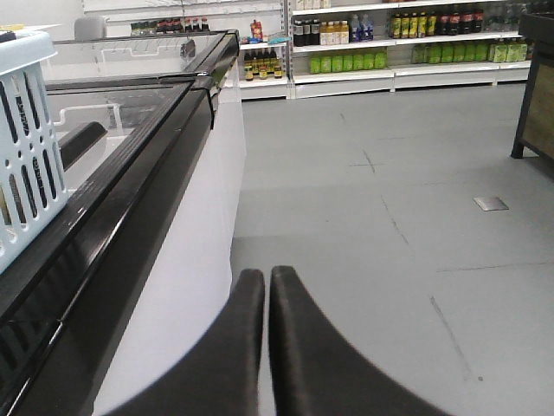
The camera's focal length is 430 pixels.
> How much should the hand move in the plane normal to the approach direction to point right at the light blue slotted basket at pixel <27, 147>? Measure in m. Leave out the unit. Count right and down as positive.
-0.182, 0.021
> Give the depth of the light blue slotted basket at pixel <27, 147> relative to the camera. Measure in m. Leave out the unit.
0.334
